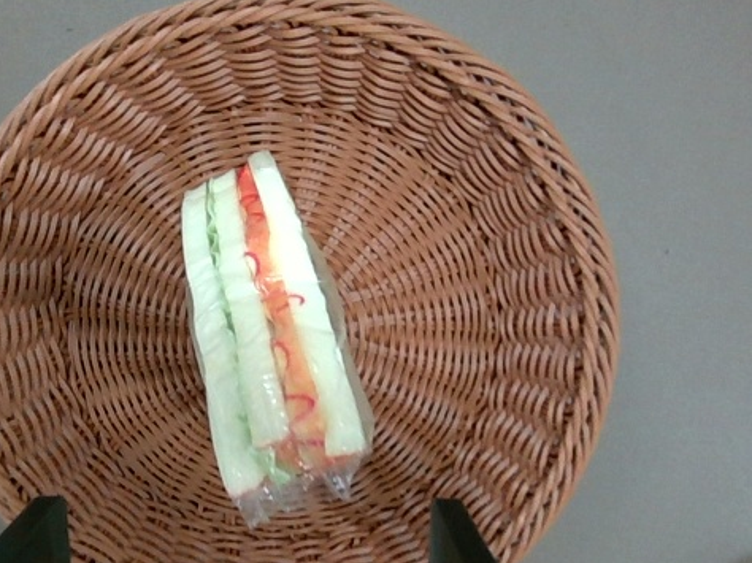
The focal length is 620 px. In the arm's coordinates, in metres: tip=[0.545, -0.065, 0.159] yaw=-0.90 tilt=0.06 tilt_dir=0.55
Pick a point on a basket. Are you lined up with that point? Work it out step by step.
Basket: pixel (445, 200)
Where the gripper would land: (259, 470)
Error right in the image ≈ 0.085 m
Error up in the image ≈ 0.091 m
Image right, in the arm's axes = (cos(yaw), sin(yaw)) = (cos(-0.90), sin(-0.90)) = (0.622, -0.783)
Image up, in the arm's axes = (-sin(yaw), cos(yaw)) = (0.783, 0.622)
Move = error right × image right + error up × image up = 0.085 × (0.622, -0.783) + 0.091 × (0.783, 0.622) = (0.124, -0.010) m
Goal = tip + move = (0.545, -0.065) + (0.124, -0.010) = (0.669, -0.075) m
Length of the move = √(0.124² + (-0.010)²) = 0.124 m
Lined up (within 0.02 m)? 0.124 ≥ 0.02, so no
